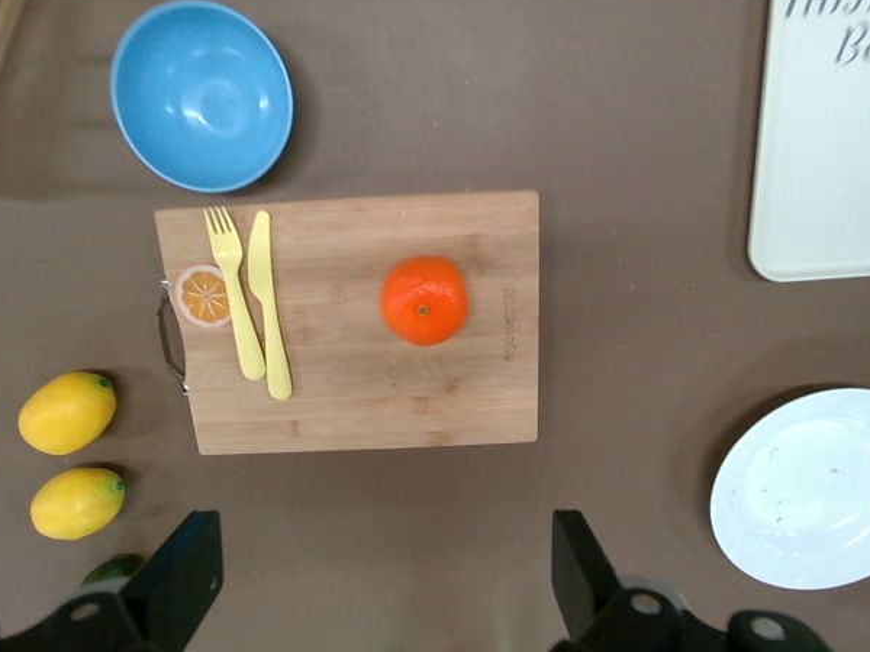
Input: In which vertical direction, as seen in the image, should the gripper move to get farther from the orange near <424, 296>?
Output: down
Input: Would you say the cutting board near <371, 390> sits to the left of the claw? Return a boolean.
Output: true
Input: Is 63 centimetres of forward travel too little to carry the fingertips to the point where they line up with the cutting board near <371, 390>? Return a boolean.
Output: false
